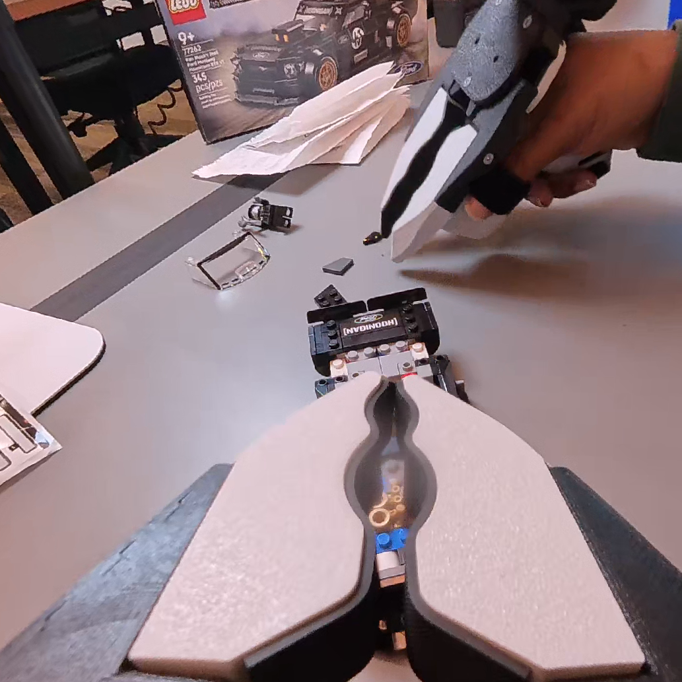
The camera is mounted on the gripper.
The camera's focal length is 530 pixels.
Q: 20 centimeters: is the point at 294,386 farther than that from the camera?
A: Yes.
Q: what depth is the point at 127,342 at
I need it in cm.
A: Approximately 35.6 centimeters.
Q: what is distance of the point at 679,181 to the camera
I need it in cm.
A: Approximately 38.3 centimeters.
